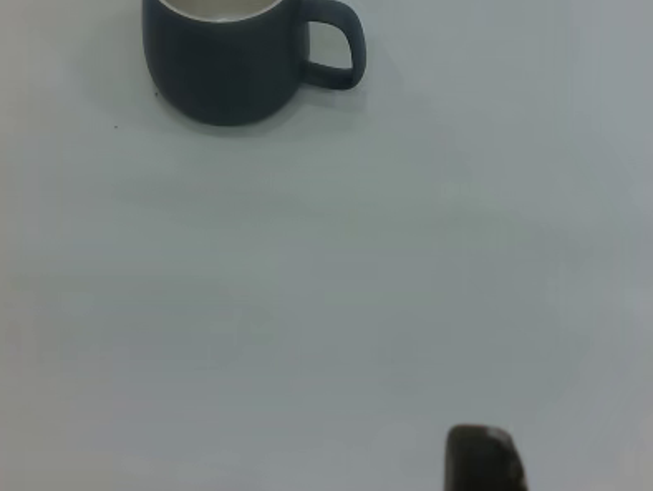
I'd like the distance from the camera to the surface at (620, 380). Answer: about 50.5 centimetres
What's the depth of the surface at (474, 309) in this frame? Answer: about 52.3 centimetres
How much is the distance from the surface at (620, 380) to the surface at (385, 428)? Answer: about 12.0 centimetres
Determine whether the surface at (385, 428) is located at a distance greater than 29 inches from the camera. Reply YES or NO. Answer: NO
